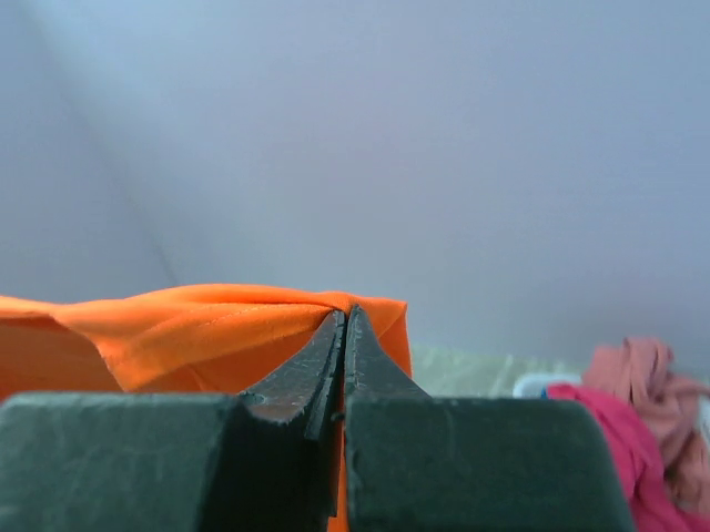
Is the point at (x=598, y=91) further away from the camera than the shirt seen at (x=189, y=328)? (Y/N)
Y
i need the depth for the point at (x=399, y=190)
705 mm
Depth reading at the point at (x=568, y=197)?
621 mm
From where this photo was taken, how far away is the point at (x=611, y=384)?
591 mm
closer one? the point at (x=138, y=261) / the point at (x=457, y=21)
the point at (x=457, y=21)
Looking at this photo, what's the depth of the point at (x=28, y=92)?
786 mm
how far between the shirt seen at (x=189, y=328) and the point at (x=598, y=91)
555 mm
